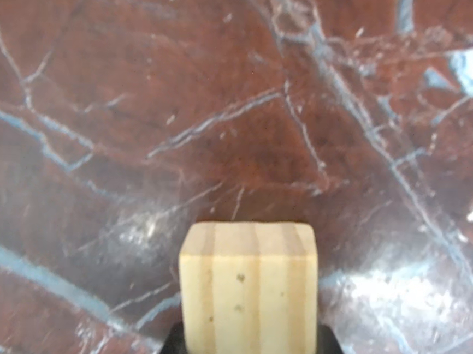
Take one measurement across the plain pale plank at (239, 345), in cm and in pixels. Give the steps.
Real span ≈ 2.8 cm
Opposite edges: (187, 345), (315, 345)
Span in the image = 315 − 187 = 128 px
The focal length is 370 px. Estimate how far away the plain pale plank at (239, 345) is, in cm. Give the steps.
Distance from the camera = focal length × real span ÷ span in the image = 370 × 2.8 ÷ 128 = 8.1 cm
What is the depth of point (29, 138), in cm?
8.6
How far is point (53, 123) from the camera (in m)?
0.085
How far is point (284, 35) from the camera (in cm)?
7.8
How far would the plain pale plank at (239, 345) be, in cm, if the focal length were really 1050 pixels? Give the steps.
Distance from the camera = focal length × real span ÷ span in the image = 1050 × 2.8 ÷ 128 = 23.0 cm
